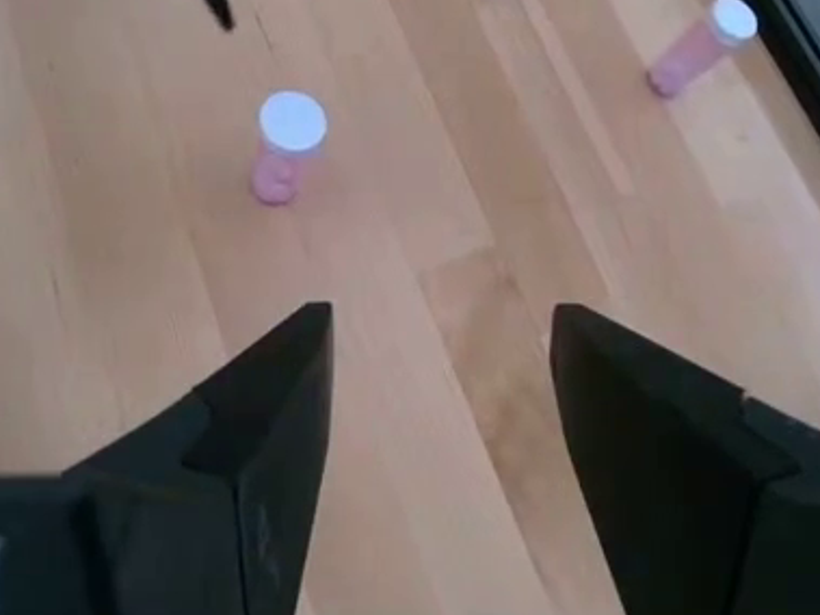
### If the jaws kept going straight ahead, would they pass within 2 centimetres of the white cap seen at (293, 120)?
no

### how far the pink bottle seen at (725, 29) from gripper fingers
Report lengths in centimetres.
32 centimetres

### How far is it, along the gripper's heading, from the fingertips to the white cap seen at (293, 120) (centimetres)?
18 centimetres

